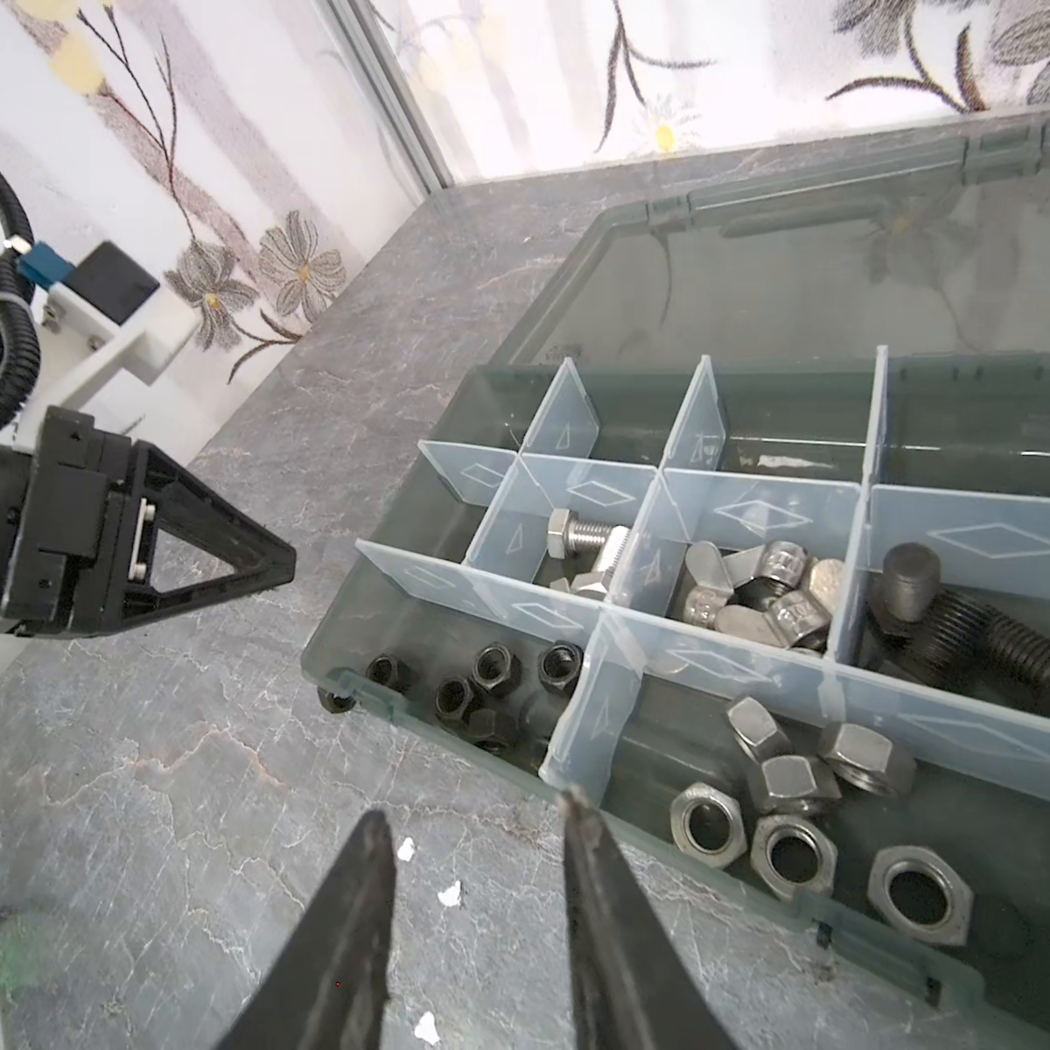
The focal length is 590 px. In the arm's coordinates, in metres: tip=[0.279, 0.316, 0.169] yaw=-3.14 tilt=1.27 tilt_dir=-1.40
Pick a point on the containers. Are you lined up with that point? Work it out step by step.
Containers: at (696, 437)
Going straight down, the gripper lands at: (696, 978)
Offset right in the image ≈ 0.057 m
Offset up in the image ≈ 0.179 m
Image right, in the arm's axes = (cos(yaw), sin(yaw)) = (cos(-3.14), sin(-3.14)) = (-1.000, -0.002)
Image up, in the arm's axes = (-sin(yaw), cos(yaw)) = (0.002, -1.000)
Move = offset right × image right + offset up × image up = 0.057 × (-1.000, -0.002) + 0.179 × (0.002, -1.000) = (-0.057, -0.179) m
New position = tip + move = (0.279, 0.316) + (-0.057, -0.179) = (0.222, 0.137) m
Length of the move = √((-0.057)² + (-0.179)²) = 0.188 m
Lined up (within 0.02 m)? 0.188 ≥ 0.02, so no
